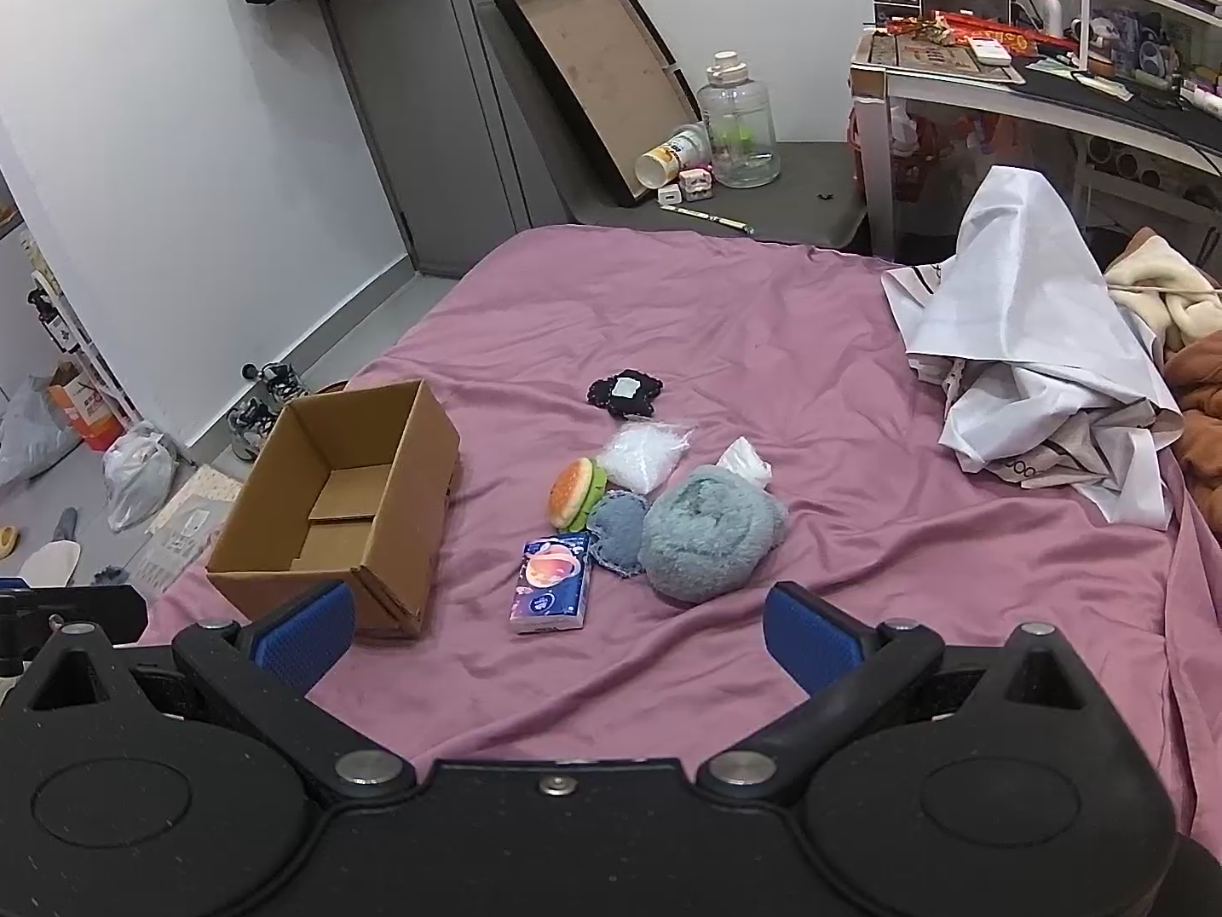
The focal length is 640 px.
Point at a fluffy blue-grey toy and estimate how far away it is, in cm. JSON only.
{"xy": [712, 525], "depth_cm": 39.5}
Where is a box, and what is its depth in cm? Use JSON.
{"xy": [348, 487], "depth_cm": 60.1}
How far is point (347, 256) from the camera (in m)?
1.747
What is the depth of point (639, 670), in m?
0.389
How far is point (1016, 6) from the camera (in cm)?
57.7
